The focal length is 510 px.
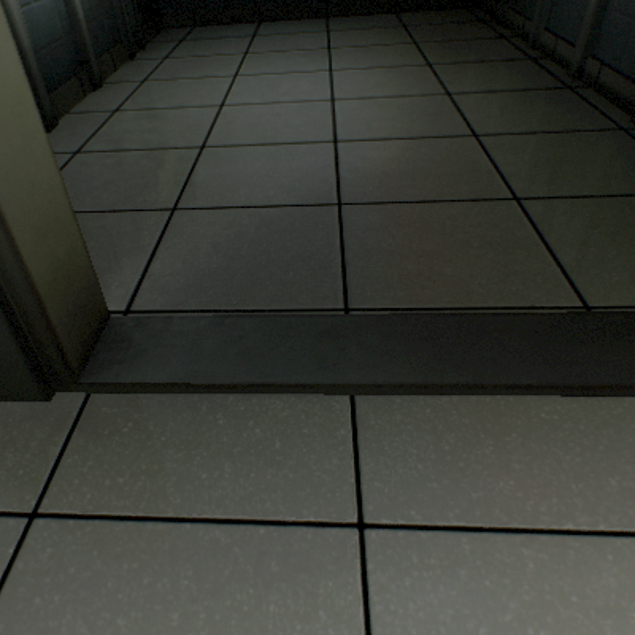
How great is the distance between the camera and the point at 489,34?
3.15m

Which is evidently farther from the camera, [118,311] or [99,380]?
[118,311]

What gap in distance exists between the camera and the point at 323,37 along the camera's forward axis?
10.9 feet

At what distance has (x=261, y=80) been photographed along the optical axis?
8.51 ft

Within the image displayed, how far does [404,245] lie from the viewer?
4.37 feet

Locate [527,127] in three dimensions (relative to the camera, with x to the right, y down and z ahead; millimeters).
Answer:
(757, -693, 1942)

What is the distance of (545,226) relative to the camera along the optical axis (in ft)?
4.57

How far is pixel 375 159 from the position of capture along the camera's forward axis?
1764 mm

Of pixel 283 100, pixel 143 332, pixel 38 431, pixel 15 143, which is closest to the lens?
pixel 15 143

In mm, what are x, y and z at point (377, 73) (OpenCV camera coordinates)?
(285, -1219, 2590)

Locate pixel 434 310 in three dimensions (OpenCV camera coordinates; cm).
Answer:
(25, -1, 113)

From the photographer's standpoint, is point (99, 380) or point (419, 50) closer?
point (99, 380)

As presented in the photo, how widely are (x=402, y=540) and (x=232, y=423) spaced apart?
0.34 meters

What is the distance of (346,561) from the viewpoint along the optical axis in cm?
70

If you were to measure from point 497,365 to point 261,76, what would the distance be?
224 centimetres

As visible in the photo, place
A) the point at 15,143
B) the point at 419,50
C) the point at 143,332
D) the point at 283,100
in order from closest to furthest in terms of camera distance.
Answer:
the point at 15,143 < the point at 143,332 < the point at 283,100 < the point at 419,50

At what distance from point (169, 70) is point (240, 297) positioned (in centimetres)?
225

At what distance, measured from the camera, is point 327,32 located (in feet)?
11.2

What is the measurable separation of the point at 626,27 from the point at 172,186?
1.81 metres

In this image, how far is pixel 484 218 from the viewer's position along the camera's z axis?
4.70ft

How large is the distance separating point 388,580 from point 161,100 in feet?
7.74

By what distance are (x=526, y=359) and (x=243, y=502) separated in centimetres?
57

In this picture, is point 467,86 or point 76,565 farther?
point 467,86
